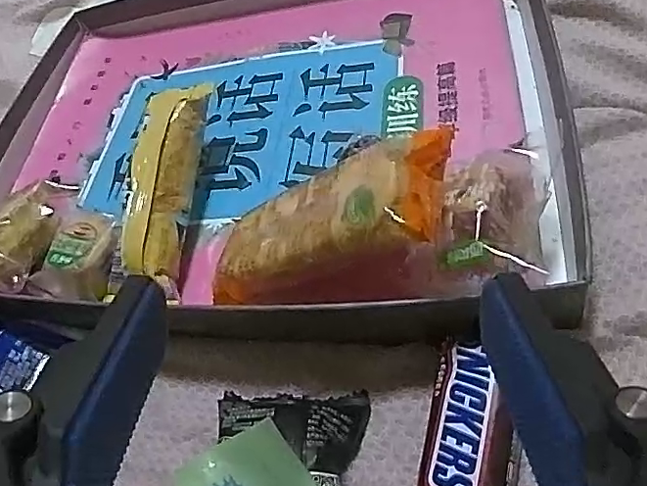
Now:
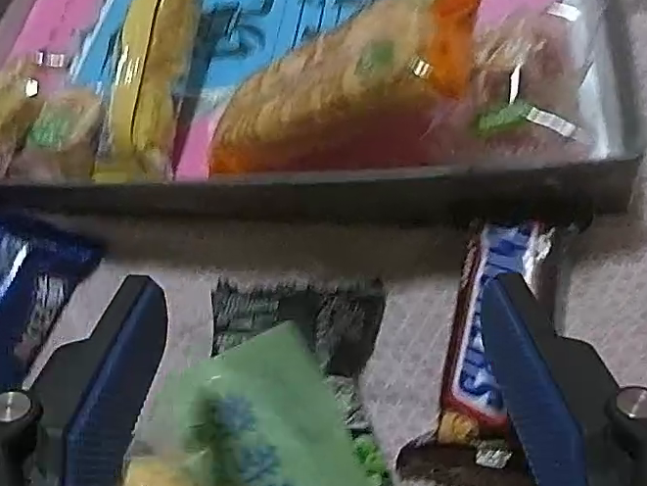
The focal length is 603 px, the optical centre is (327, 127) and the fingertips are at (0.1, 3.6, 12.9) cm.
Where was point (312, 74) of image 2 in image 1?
[304, 216]
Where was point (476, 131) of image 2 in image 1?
[445, 265]
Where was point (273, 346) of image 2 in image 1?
[263, 439]
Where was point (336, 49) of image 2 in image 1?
[325, 193]
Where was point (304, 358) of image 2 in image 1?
[292, 451]
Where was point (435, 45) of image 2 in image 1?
[408, 196]
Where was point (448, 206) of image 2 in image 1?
[422, 329]
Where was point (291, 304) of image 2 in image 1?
[286, 411]
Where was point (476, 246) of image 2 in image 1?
[447, 361]
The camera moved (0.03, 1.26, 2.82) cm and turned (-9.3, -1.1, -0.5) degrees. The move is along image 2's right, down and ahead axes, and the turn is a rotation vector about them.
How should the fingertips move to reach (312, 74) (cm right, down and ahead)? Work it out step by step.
In image 1: (304, 216)
Lens distortion: small
Corrected for the turn = (304, 216) rotated by (9.3, 1.1, 0.5) degrees = (315, 117)
Shift in y = 117 - 74 = 43 px
Pixels from centre = 117 - 127 = -10 px
Depth = (focal length * move down - pixels from centre * move ahead) / shift = (603 * 1.26 - (-10) * 2.82) / 43 = (759.78 - (-28.2)) / 43 = 787.98 / 43 = 18.3 cm
Right of the camera = (x - centre x) * depth / focal length = (312 - 327) * 18.3 / 603 = -0.5 cm
Down from the camera = (y - centre y) * depth / focal length = (74 - 127) * 18.3 / 603 = -1.6 cm
From the fingertips = (right, down, depth) - fingertips = (-0.5, -1.6, 18.3) - (0.1, 3.6, 12.9) = (-0.6, -5.2, 5.4) cm
Would closing now pinch that exact spot? no
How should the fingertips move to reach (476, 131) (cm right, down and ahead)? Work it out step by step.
In image 1: (445, 265)
Lens distortion: too large to triangulate
Estimated depth: about 16.2 cm
Right of the camera = (x - centre x) * depth / focal length = (476 - 327) * 16.2 / 603 = 4.0 cm
Down from the camera = (y - centre y) * depth / focal length = (131 - 127) * 16.2 / 603 = 0.1 cm
From the fingertips = (right, down, depth) - fingertips = (4.0, 0.1, 16.2) - (0.1, 3.6, 12.9) = (3.9, -3.5, 3.3) cm
Would closing now pinch that exact spot? no
